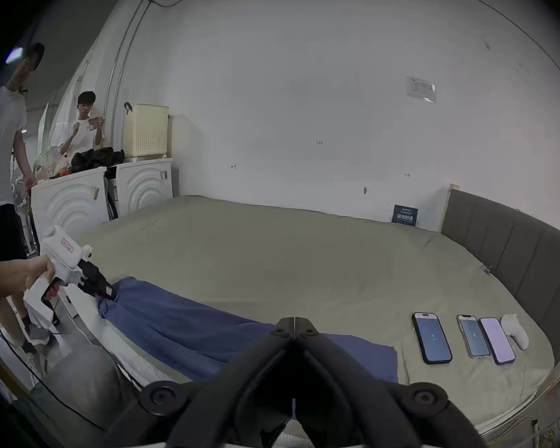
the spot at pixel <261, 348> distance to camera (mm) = 73
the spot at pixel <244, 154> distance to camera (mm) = 1357
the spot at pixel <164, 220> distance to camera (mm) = 914
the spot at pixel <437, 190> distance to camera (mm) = 984
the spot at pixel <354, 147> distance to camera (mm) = 1113
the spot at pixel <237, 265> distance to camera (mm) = 555
